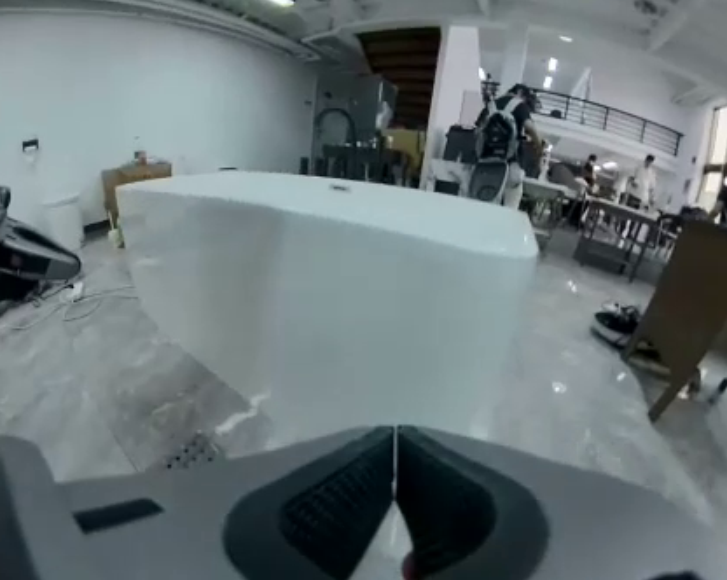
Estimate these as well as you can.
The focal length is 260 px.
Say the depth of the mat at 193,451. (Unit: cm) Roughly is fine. approximately 53 cm
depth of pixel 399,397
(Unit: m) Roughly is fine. approximately 0.40 m
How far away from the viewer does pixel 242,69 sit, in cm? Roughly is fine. approximately 307 cm
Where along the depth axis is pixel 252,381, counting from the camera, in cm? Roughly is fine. approximately 63 cm
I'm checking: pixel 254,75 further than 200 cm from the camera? yes
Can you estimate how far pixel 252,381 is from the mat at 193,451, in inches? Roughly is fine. approximately 9 in
